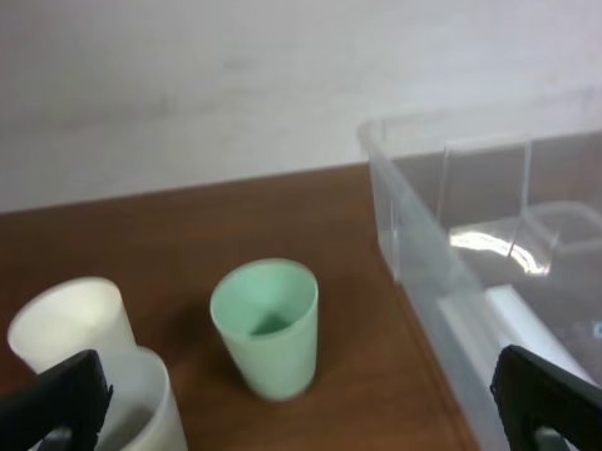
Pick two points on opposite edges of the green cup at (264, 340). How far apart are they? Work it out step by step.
Real size ≈ 10.4 cm
Opposite edges: (264, 259), (264, 397)
Apparent size = 397 - 259 = 138 px
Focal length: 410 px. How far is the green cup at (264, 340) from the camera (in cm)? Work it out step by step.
Distance = focal length * real size / apparent size = 410 * 10.4 / 138 = 30.9 cm
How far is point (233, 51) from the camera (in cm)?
55.2
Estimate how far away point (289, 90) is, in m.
0.585
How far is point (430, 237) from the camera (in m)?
0.244
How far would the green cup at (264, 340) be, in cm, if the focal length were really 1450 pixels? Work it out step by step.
Distance = focal length * real size / apparent size = 1450 * 10.4 / 138 = 109.3 cm
